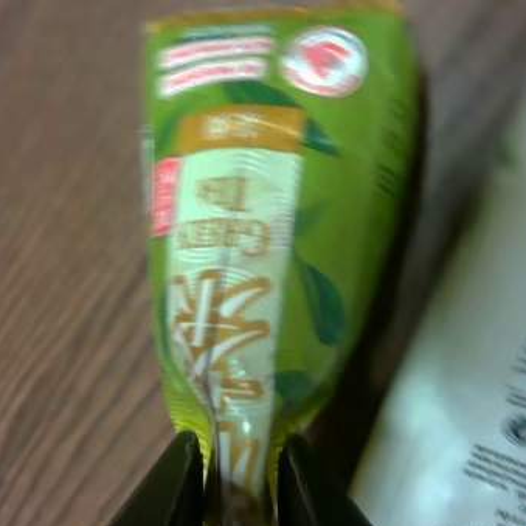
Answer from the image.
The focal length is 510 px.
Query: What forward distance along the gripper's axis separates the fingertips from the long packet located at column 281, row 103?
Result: 0.029 m.
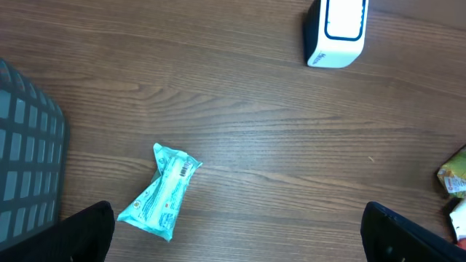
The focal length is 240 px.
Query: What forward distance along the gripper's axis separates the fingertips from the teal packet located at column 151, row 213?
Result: 0.179 m.
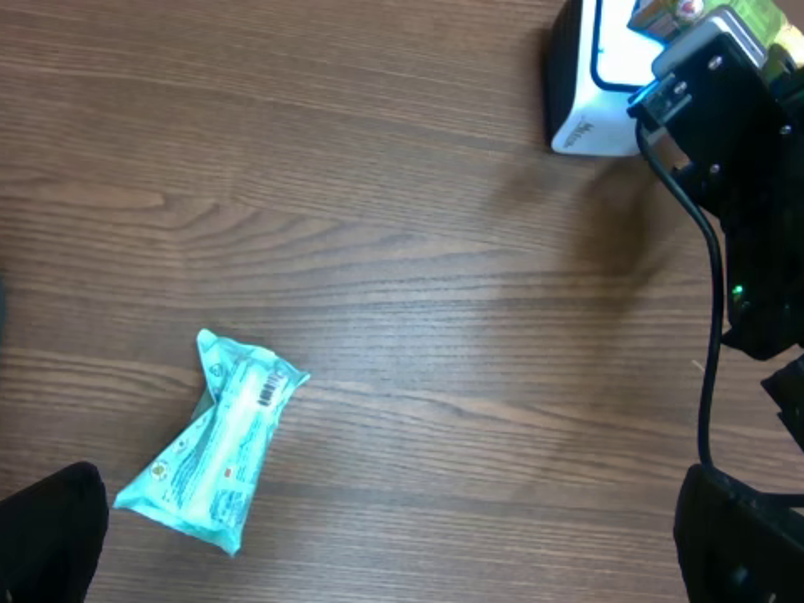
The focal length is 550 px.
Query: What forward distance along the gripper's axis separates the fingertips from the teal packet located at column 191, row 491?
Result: 0.178 m.
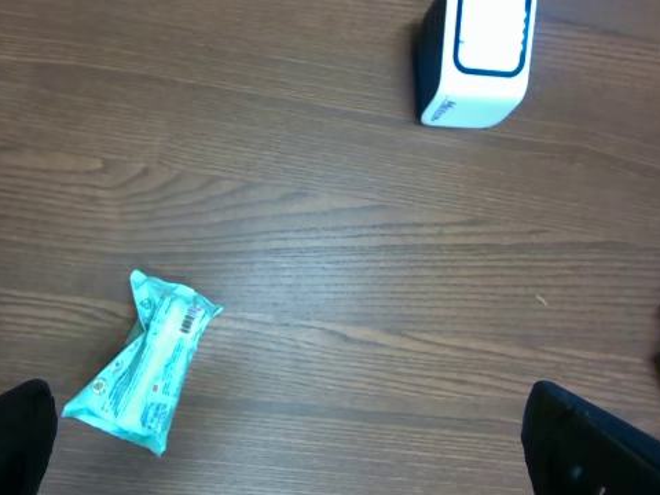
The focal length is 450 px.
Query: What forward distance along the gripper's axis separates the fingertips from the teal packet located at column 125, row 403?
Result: 0.178 m.
